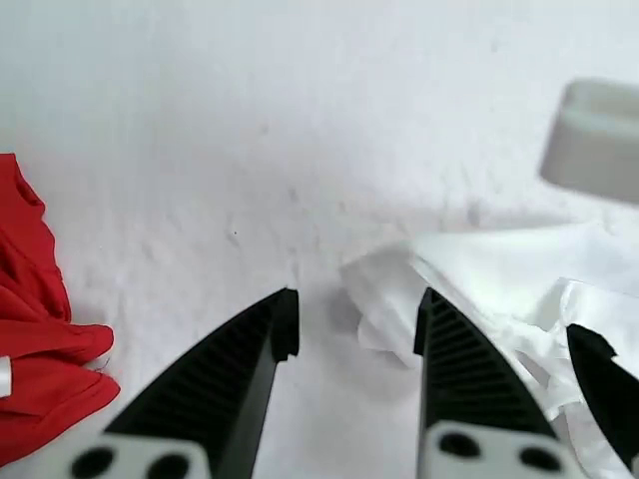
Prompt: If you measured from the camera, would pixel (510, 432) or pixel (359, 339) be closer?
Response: pixel (510, 432)

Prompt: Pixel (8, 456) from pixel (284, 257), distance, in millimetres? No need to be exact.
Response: around 197 millimetres

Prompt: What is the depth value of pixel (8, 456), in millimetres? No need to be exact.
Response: around 256 millimetres

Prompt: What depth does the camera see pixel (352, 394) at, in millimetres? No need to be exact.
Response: around 300 millimetres

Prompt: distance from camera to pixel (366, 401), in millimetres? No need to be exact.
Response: around 300 millimetres

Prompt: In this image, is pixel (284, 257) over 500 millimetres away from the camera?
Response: no

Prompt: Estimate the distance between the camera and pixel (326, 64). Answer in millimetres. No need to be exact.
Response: around 322 millimetres

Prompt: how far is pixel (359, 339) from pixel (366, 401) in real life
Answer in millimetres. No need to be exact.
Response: around 40 millimetres

